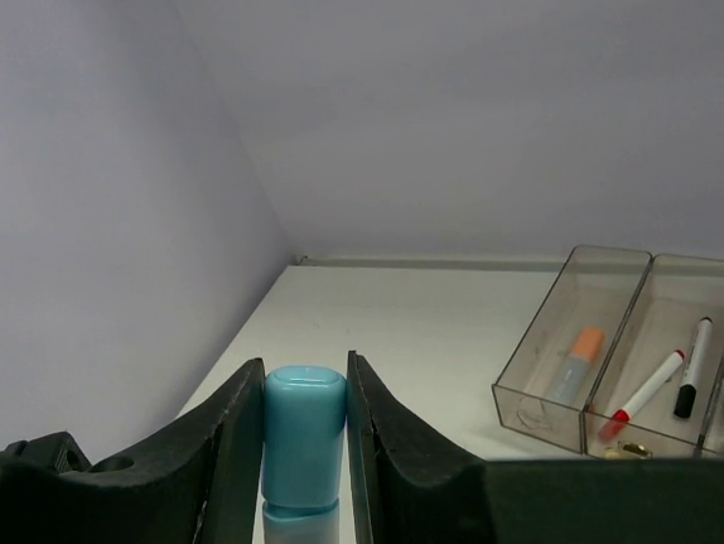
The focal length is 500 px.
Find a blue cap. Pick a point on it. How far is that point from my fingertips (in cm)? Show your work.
Where the fingertips would meet: pixel (305, 371), depth ≈ 14.9 cm
Blue cap: pixel (304, 396), depth ≈ 13.5 cm
Forward = object depth - fingertip depth = 13.5 - 14.9 = -1.4 cm
Right of the fingertips ≈ 0.0 cm
Down from the fingertips ≈ 0.5 cm
Distance = √(forward² + right² + down²) = √((-1.4)² + 0.0² + 0.5²) = 1.5 cm
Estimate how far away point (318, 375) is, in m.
0.142
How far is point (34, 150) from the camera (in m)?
0.524
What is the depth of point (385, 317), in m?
0.676
